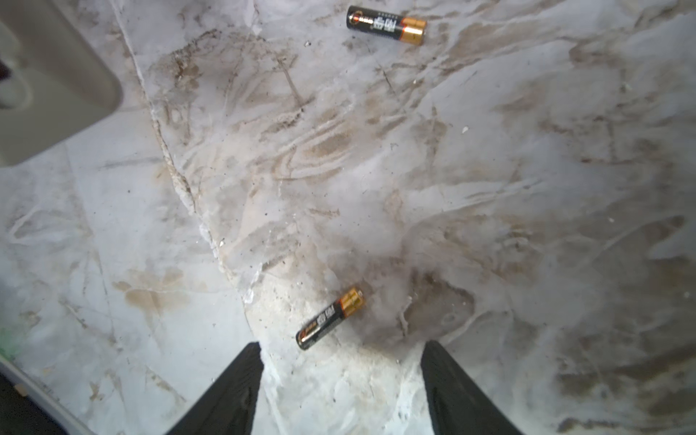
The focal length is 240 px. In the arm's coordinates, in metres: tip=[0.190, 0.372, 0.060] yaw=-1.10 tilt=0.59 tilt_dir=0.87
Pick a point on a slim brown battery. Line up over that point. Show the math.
Slim brown battery: at (400, 28)
Going straight down, the gripper lands at: (359, 317)
Error right in the picture ≈ 0.025 m
Error up in the picture ≈ 0.143 m
Picture right, in the arm's axes = (cos(yaw), sin(yaw)) = (cos(-1.10), sin(-1.10)) = (0.454, -0.891)
Picture up, in the arm's axes = (-sin(yaw), cos(yaw)) = (0.891, 0.454)
Move = error right × picture right + error up × picture up = 0.025 × (0.454, -0.891) + 0.143 × (0.891, 0.454) = (0.139, 0.043) m
New position = tip + move = (0.190, 0.372) + (0.139, 0.043) = (0.329, 0.415) m
Distance to move = √(0.139² + 0.043²) = 0.145 m
Lined up to begin with (within 0.02 m)? 0.145 ≥ 0.02, so no
